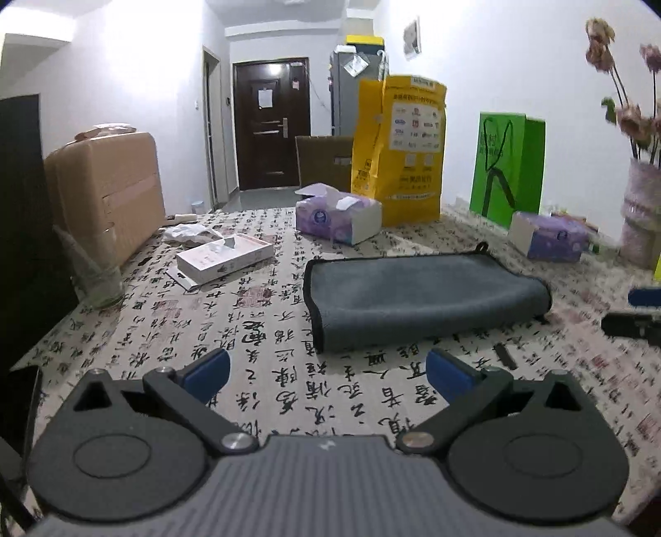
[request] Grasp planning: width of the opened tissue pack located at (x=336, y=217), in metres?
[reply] Approx. 0.091 m
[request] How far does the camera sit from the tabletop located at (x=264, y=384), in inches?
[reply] Approx. 9.8 in
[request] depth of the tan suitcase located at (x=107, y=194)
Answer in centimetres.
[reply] Approx. 38.7 cm
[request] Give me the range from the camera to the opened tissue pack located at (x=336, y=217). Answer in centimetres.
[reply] Approx. 51.4 cm
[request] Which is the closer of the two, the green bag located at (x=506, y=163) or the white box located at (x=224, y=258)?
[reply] The white box
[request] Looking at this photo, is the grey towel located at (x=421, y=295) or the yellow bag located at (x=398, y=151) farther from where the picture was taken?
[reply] The yellow bag
